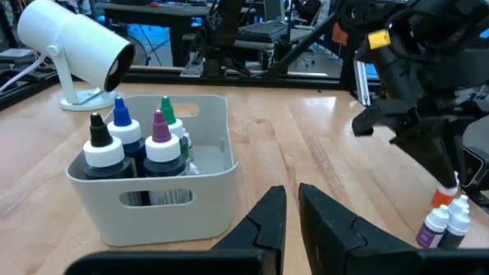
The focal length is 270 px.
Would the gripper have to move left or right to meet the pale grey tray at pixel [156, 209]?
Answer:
left
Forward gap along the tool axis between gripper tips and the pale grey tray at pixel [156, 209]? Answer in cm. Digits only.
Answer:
10
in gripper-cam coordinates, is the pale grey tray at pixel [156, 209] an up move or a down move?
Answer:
down
